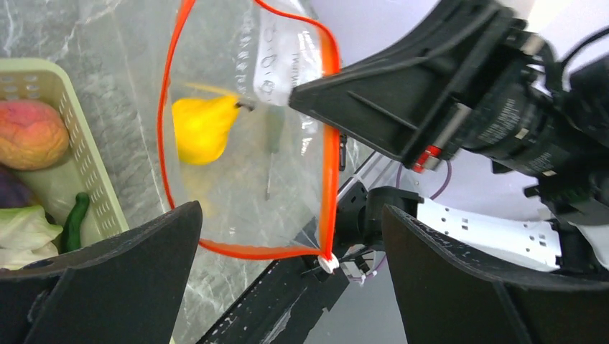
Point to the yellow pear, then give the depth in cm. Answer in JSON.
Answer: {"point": [201, 128], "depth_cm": 31}
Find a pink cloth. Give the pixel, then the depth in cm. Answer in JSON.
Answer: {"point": null, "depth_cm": null}
